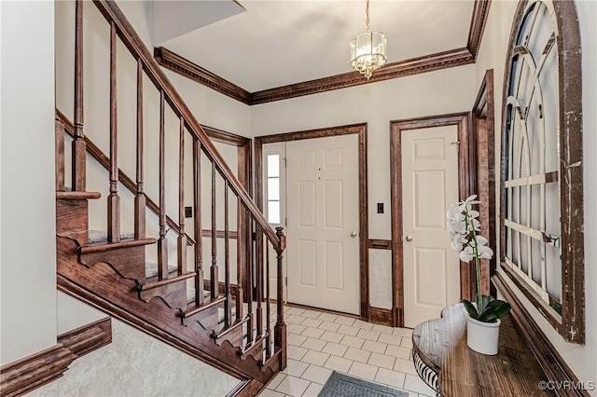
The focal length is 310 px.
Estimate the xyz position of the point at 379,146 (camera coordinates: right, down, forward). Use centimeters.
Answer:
(82, -53, 312)

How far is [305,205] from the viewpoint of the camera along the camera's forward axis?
3.55 metres

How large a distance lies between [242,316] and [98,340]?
2.62ft

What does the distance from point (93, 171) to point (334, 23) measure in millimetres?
1966

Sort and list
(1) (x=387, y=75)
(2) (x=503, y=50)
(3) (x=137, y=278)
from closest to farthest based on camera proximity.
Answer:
(3) (x=137, y=278) < (2) (x=503, y=50) < (1) (x=387, y=75)

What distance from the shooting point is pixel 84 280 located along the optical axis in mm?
1102

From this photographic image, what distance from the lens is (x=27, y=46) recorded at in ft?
2.47

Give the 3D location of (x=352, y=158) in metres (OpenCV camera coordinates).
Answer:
(0.57, -0.42, 3.28)

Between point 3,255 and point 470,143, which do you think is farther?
point 470,143

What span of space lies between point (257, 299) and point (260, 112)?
2.41 m

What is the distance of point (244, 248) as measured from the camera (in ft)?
11.9

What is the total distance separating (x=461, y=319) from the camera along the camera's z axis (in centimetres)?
135

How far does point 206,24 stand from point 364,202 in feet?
6.90

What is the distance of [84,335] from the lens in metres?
1.24

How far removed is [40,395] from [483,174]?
2.97m

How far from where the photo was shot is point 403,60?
9.51 ft

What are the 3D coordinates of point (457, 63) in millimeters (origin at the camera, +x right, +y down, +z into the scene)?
(1429, -1211, 2758)

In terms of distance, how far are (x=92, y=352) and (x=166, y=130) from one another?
1875 millimetres

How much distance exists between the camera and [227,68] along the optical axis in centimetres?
305

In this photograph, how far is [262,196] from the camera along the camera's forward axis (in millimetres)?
3742

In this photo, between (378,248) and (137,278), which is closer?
(137,278)

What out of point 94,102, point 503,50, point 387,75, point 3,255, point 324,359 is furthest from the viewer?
point 387,75

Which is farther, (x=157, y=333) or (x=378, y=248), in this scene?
(x=378, y=248)
